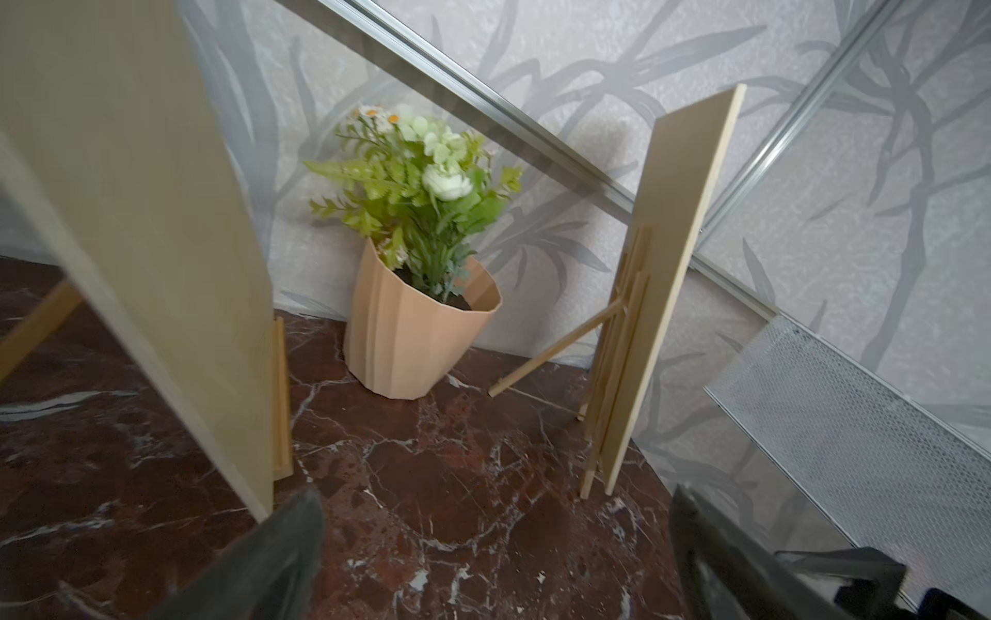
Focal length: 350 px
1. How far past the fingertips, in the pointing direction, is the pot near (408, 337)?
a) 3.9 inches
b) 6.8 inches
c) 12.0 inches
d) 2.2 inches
c
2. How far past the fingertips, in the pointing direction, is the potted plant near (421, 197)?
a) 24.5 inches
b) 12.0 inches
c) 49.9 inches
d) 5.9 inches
b
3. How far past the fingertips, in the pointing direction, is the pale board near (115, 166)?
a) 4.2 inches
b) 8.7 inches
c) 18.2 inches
a
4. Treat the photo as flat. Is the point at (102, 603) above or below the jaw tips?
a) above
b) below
b
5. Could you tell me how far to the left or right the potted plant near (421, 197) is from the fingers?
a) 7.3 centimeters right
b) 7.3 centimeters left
b
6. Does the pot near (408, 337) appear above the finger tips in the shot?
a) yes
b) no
a
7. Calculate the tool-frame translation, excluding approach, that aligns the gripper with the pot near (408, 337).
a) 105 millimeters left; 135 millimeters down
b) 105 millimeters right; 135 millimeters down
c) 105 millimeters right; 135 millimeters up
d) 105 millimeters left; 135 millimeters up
a
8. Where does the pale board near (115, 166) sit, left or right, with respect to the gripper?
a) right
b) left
b
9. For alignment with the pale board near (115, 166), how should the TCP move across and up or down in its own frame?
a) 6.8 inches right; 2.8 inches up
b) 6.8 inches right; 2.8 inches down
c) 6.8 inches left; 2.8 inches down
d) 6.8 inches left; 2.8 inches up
d
